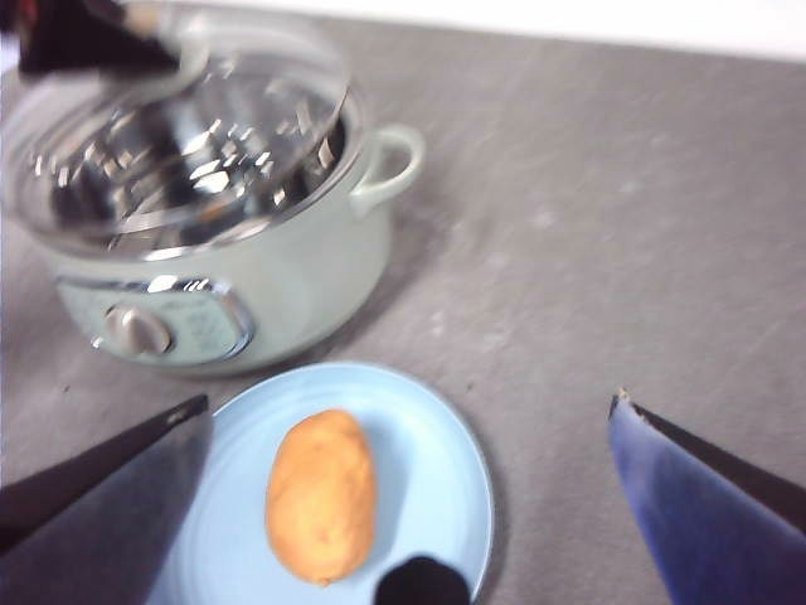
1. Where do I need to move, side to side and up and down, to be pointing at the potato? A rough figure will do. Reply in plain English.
Correction is 2 in left and 5 in down.
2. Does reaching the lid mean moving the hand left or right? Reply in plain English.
I'd say left.
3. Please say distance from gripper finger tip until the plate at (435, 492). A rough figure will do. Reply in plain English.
I estimate 9 in.
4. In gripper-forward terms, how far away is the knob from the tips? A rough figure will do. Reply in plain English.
8 in more.
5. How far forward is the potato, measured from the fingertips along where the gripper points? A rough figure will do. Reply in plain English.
Roughly 5 in.
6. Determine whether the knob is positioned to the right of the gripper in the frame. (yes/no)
no
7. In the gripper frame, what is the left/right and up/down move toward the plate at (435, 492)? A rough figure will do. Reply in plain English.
Go 1 in right and 7 in down.
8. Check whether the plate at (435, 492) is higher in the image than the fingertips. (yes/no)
No.
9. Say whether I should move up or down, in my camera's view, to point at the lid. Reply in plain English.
Up from the camera's view.
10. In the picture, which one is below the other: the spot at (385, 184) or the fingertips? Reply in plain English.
In the picture, the fingertips are below the spot at (385, 184).
